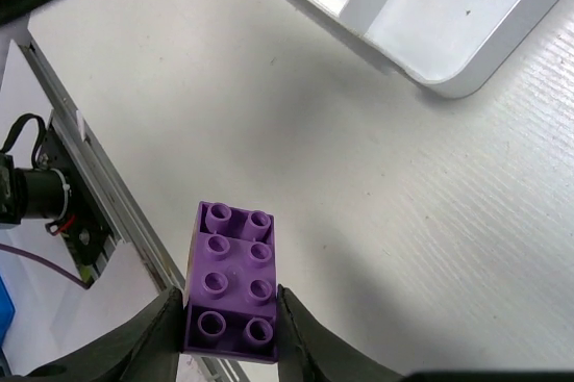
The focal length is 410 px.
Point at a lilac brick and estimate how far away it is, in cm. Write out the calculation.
Location: (230, 286)
Endpoints: (188, 280), (276, 283)
Size in pixels = sqrt((276 - 188)^2 + (283 - 280)^2) = 88 px
Real size: about 3.1 cm
Depth = focal length * real size / size in pixels = 410 * 3.1 / 88 = 14.4 cm
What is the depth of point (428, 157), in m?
0.236
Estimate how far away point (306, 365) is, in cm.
7.9
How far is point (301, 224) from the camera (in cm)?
29.8
